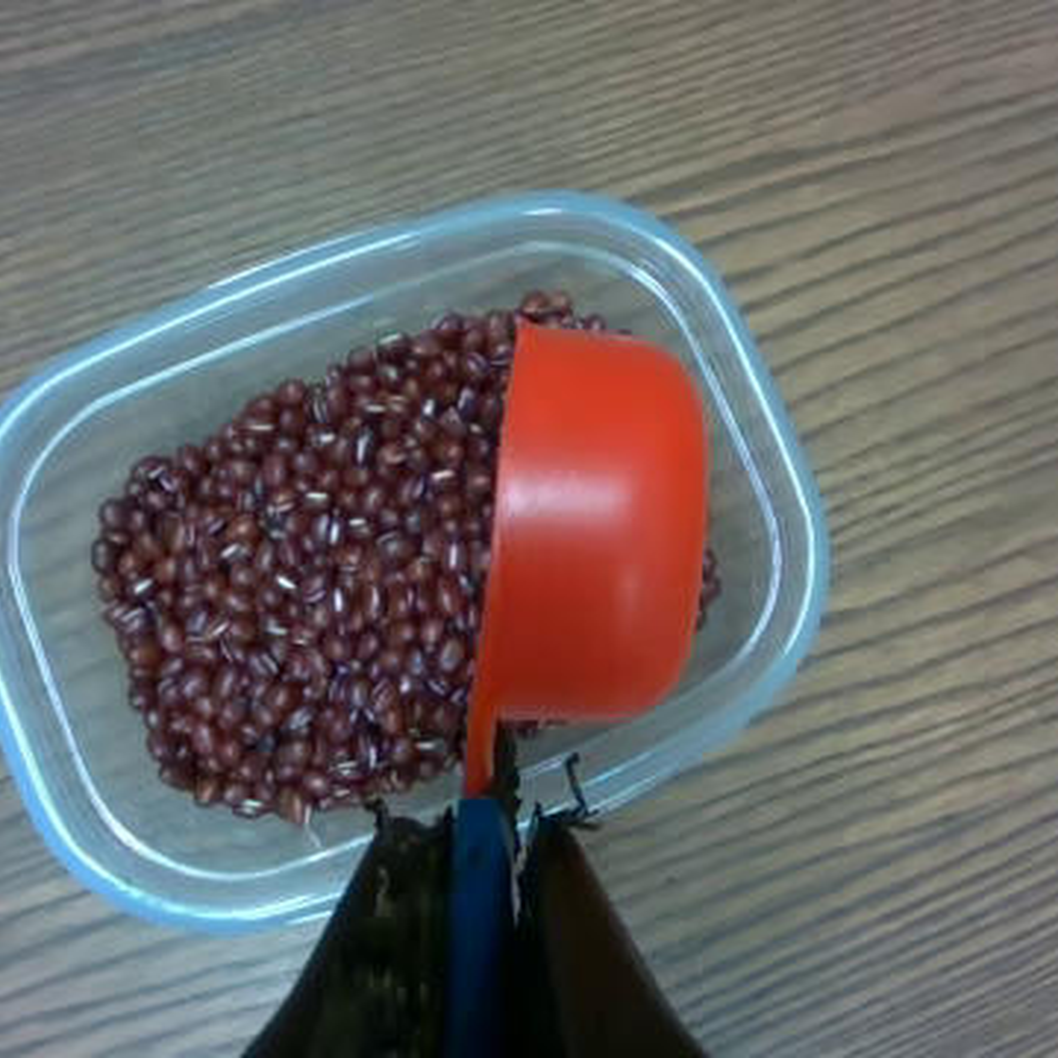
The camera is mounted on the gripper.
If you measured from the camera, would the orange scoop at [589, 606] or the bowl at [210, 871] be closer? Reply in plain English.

In the depth comparison of the orange scoop at [589, 606] and the bowl at [210, 871], the closer one is the orange scoop.

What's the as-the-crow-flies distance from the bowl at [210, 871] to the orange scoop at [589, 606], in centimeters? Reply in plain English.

The bowl at [210, 871] and the orange scoop at [589, 606] sit about 9.8 cm from each other.

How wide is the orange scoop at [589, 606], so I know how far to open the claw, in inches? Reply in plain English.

Measured across, the orange scoop at [589, 606] comes to 1.1 in.

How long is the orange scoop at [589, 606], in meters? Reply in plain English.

The maximum extent of the orange scoop at [589, 606] is roughly 0.053 m.

